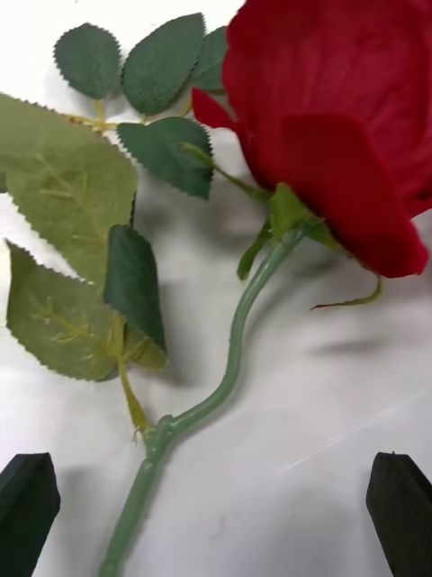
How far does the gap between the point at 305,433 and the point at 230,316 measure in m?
0.048

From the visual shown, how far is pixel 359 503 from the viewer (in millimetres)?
116

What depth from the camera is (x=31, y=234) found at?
14.3cm

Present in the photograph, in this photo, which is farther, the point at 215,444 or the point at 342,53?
the point at 215,444

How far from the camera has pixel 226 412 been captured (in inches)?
4.87

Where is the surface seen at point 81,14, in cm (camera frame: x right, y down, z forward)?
(-6.8, -14.0, 17.9)

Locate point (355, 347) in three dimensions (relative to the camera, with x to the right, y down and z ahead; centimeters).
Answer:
(5.3, 2.2, 13.1)

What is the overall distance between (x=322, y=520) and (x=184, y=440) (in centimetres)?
5.2

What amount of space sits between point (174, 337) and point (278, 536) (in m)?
0.074

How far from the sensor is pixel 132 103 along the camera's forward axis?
0.508ft

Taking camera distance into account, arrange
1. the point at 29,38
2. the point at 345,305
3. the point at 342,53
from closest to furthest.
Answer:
the point at 342,53 → the point at 345,305 → the point at 29,38

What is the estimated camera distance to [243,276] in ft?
0.450

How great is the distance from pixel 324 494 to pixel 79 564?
0.267 ft

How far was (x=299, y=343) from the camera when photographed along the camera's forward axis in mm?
131

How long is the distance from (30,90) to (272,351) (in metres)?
0.162

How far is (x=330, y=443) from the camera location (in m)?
0.121

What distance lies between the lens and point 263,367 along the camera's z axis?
5.05 inches

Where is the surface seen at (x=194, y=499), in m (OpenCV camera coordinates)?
(-0.006, 0.070, 0.115)

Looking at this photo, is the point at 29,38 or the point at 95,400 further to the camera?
the point at 29,38

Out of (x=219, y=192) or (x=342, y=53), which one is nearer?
(x=342, y=53)

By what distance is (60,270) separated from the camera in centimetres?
13.8

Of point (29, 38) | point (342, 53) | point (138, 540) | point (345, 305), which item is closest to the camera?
point (342, 53)
